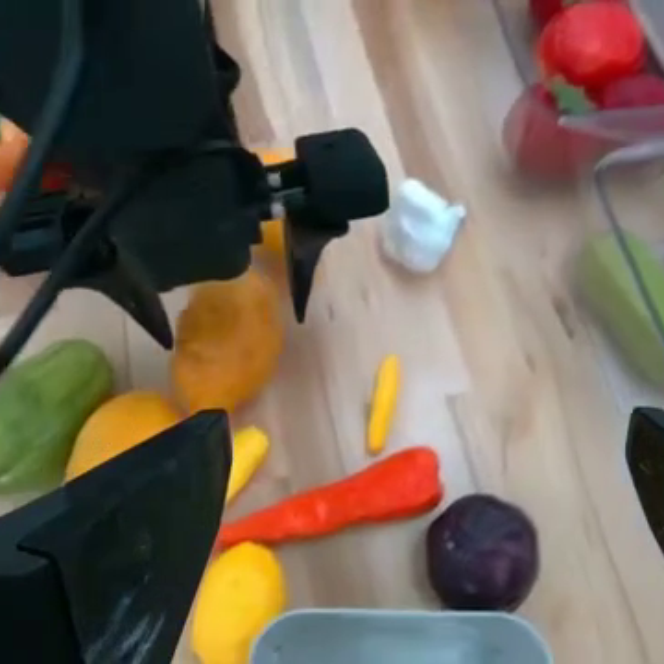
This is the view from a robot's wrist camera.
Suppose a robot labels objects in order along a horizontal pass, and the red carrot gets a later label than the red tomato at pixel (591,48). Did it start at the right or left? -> Right
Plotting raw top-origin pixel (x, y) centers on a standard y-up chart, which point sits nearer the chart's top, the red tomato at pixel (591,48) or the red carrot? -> The red carrot
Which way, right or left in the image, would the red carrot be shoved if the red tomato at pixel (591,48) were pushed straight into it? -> Left
